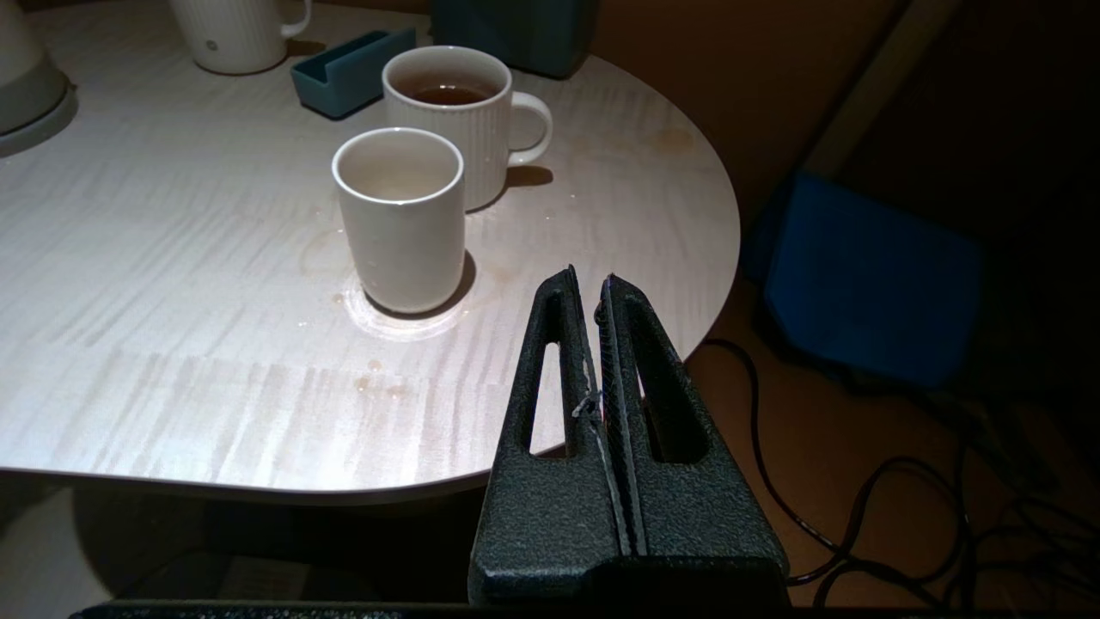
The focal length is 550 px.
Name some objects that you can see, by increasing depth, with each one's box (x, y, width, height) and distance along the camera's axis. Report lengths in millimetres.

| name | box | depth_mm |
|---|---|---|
| white handleless cup | [332, 127, 133, 187] | 358 |
| white ribbed mug | [382, 46, 171, 165] | 386 |
| blue box | [291, 28, 125, 91] | 490 |
| black cable | [702, 339, 398, 272] | 621 |
| blue box | [742, 174, 243, 215] | 763 |

